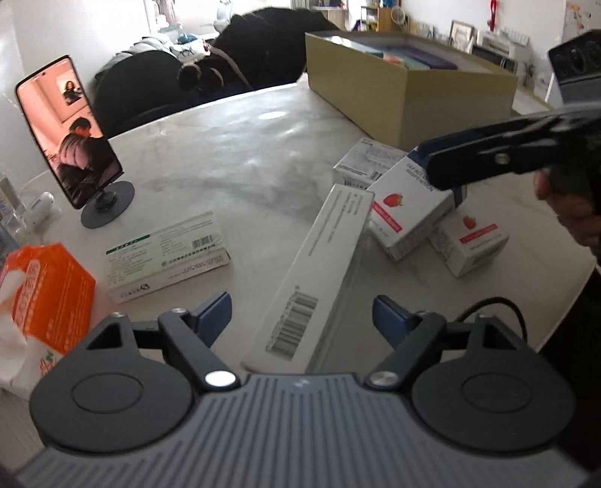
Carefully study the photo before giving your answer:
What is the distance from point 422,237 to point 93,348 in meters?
0.223

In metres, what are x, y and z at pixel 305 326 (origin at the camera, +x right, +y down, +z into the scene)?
(0.002, 0.044, 0.126)

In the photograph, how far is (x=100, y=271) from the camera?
8.85 inches

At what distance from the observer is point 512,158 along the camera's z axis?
0.309ft

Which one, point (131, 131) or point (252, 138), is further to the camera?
point (131, 131)

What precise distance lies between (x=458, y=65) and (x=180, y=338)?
1.829ft

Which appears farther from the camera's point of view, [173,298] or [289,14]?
[289,14]

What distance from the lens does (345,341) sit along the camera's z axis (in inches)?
7.05

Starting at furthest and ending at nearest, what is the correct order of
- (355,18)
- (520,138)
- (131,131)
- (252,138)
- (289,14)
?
(355,18), (289,14), (131,131), (252,138), (520,138)

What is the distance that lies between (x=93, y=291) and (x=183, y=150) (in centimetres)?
23.6

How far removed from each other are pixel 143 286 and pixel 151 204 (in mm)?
123

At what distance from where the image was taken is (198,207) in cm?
27.9

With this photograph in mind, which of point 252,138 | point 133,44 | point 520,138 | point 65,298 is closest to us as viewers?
point 520,138

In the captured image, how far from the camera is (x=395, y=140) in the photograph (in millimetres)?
300

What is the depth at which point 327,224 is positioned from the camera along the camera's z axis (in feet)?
0.561

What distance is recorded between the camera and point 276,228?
25.4cm

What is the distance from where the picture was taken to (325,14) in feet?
11.122

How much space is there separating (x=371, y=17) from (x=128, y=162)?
351.1 cm

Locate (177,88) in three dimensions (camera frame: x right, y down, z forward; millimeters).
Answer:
(-489, -567, 905)

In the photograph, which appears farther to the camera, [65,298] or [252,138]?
[252,138]

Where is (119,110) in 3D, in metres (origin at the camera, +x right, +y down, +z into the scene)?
(-0.710, -0.478, 0.835)

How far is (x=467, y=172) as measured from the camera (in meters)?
0.107

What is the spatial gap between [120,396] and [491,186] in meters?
0.376
